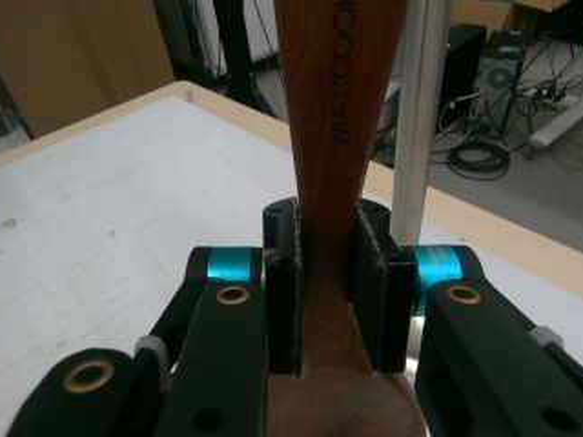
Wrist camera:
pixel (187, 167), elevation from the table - 0.000 metres
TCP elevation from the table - 0.203 metres
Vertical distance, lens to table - 0.282 metres
